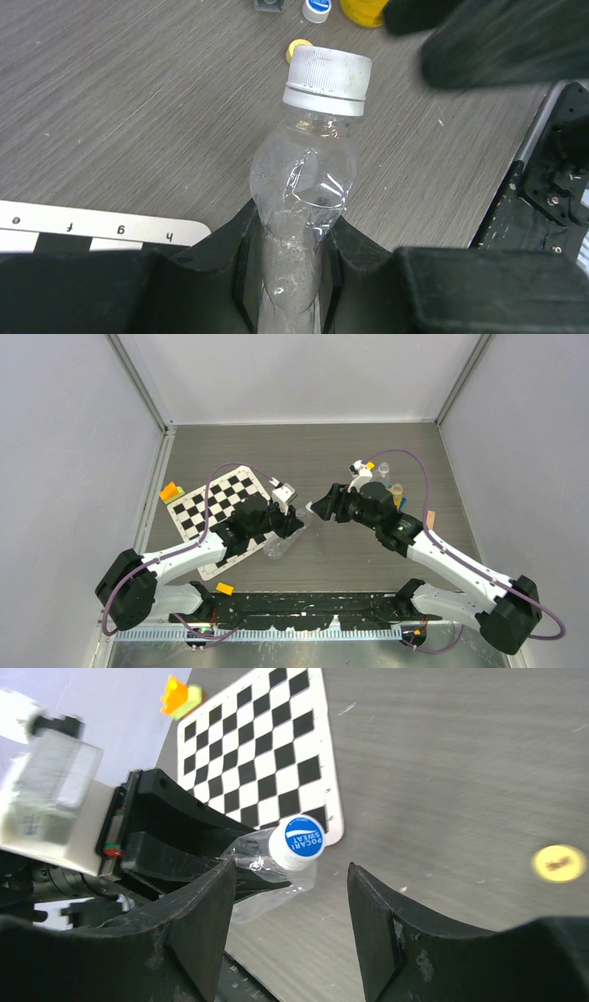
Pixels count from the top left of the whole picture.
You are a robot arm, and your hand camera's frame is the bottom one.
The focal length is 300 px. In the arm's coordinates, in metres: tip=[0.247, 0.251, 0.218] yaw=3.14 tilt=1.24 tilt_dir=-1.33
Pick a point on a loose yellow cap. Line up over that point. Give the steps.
Loose yellow cap: pixel (559, 863)
Going straight down, the gripper lands at: (406, 897)
Gap right in the picture ≈ 0.126 m
Gap up in the picture ≈ 0.020 m
Picture right, in the arm's axes = (cos(yaw), sin(yaw)) = (cos(3.14), sin(3.14)) = (-1.000, 0.002)
Picture up, in the arm's axes = (-sin(yaw), cos(yaw)) = (-0.002, -1.000)
Move = gap right · picture right + gap up · picture up = 0.126 · (-1.000, 0.002) + 0.020 · (-0.002, -1.000) = (-0.126, -0.020) m
Goal = tip + move = (0.247, 0.251) + (-0.126, -0.020) = (0.121, 0.231) m
Distance to move = √((-0.126)² + (-0.020)²) = 0.128 m
Lined up before moving (within 0.02 m)? 0.128 ≥ 0.02, so no
